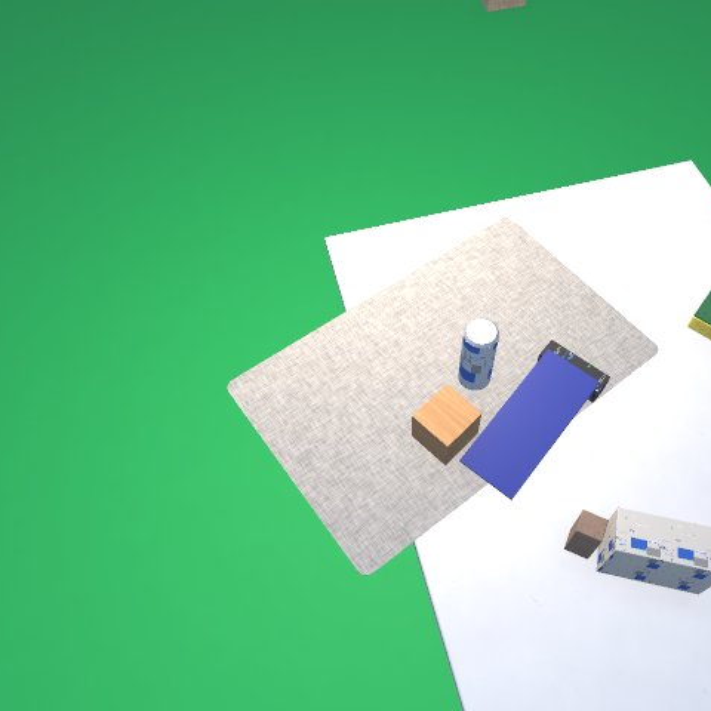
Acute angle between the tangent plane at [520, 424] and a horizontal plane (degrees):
9 deg
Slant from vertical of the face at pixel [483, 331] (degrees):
90 deg
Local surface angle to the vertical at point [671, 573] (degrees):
0 deg
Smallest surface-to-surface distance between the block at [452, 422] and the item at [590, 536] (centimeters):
19.4 cm
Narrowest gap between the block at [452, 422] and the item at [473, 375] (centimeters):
4.5 cm
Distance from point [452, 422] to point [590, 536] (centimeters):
24.4 cm
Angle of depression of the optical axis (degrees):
58 deg
